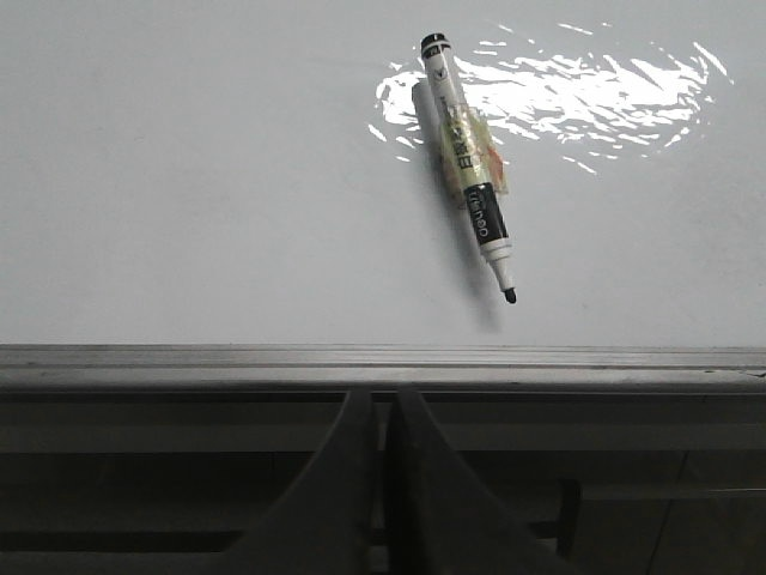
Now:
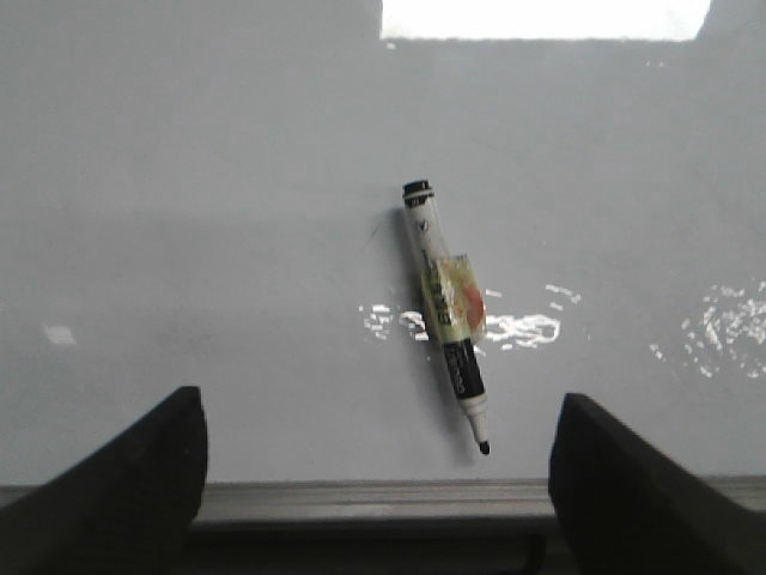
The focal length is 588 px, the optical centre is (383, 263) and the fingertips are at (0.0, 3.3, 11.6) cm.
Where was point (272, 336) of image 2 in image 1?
[289, 197]
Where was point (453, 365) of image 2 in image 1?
[474, 210]
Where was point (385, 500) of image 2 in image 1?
[403, 363]
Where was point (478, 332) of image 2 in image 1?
[497, 185]
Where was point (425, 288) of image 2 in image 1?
[444, 134]
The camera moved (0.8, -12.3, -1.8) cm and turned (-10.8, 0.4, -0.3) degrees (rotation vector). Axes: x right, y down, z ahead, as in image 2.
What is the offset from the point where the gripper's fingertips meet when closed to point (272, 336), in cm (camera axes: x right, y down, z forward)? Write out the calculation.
In image 1: (289, 197)
Lens distortion: small
Without the rotation = (289, 197) rotated by (10.8, -0.4, 0.3) degrees = (282, 80)
Parallax in y = 80 - 336 = -256 px
Pixels from centre = 80 - 263 = -183 px
Depth = (focal length * move down - pixels from centre * move ahead) / parallax = (588 * (-12.3) - (-183) * (-1.8)) / (-256) = (-7232.4 - 329.4) / (-256) = -7561.8 / (-256) = 29.5 cm
Right of the camera = (x - centre x) * depth / focal length = (272 - 383) * 29.5 / 588 = -5.6 cm
Down from the camera = (y - centre y) * depth / focal length = (336 - 263) * 29.5 / 588 = 3.7 cm
From the fingertips = (right, down, depth) - fingertips = (-5.6, 3.7, 29.5) - (0.0, 3.3, 11.6) = (-5.6, 0.4, 17.9) cm
Between the fingers? no
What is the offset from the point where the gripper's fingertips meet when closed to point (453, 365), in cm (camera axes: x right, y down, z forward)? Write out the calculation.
In image 1: (474, 210)
Lens distortion: small
Without the rotation = (474, 210) rotated by (10.8, -0.4, 0.3) degrees = (474, 96)
Parallax in y = 96 - 365 = -269 px
Pixels from centre = 96 - 263 = -167 px
Depth = (focal length * move down - pixels from centre * move ahead) / parallax = (588 * (-12.3) - (-167) * (-1.8)) / (-269) = (-7232.4 - 300.6) / (-269) = -7533 / (-269) = 28.0 cm
Right of the camera = (x - centre x) * depth / focal length = (453 - 383) * 28.0 / 588 = 3.3 cm
Down from the camera = (y - centre y) * depth / focal length = (365 - 263) * 28.0 / 588 = 4.9 cm
From the fingertips = (right, down, depth) - fingertips = (3.3, 4.9, 28.0) - (0.0, 3.3, 11.6) = (3.3, 1.6, 16.4) cm
Between the fingers? no
